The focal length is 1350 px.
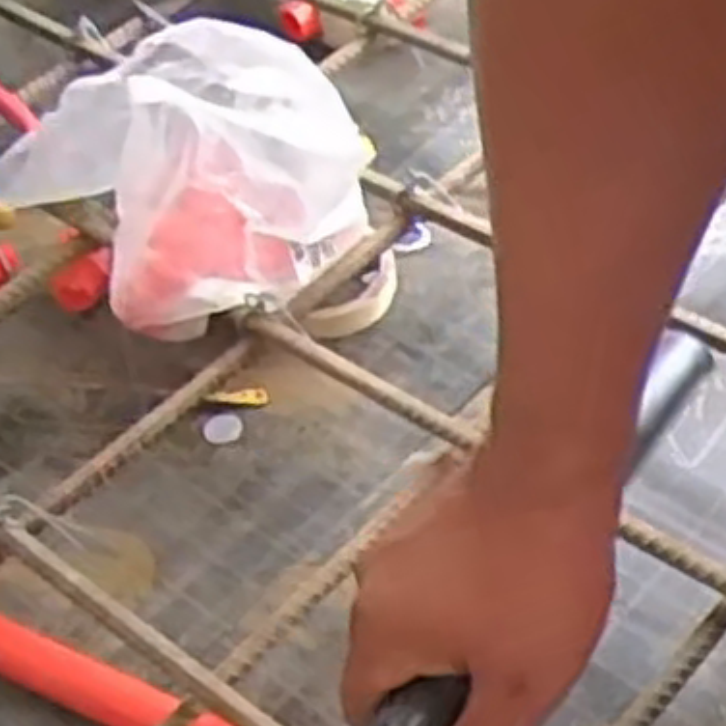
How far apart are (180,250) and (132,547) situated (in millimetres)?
171

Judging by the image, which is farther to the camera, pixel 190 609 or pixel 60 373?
pixel 60 373

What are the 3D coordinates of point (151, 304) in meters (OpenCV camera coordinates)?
(-0.117, -0.032, 0.769)

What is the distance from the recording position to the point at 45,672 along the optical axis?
2.264 feet

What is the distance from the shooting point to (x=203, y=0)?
1049 millimetres

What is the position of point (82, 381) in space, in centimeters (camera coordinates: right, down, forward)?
(-16.3, 1.2, 80.4)

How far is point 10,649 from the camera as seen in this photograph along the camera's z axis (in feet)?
2.27

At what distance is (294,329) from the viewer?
74.4 cm

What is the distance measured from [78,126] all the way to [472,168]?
23.3 centimetres

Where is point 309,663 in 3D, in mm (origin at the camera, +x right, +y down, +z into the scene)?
(-27, 152, 679)

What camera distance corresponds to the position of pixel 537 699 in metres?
0.45

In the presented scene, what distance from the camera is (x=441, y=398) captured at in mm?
790

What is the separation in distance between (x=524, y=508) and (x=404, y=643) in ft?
0.22

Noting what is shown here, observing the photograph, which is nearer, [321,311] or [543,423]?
[543,423]

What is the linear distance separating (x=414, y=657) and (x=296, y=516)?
298 millimetres

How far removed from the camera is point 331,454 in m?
0.78

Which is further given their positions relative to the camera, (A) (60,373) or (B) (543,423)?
(A) (60,373)

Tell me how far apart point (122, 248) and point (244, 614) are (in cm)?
21.5

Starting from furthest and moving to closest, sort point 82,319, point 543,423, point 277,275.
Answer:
point 82,319
point 277,275
point 543,423

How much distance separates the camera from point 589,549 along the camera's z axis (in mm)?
440

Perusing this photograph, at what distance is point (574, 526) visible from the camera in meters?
0.44

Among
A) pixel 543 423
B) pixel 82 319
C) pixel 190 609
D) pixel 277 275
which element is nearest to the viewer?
pixel 543 423

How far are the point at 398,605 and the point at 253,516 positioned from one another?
12.21 inches
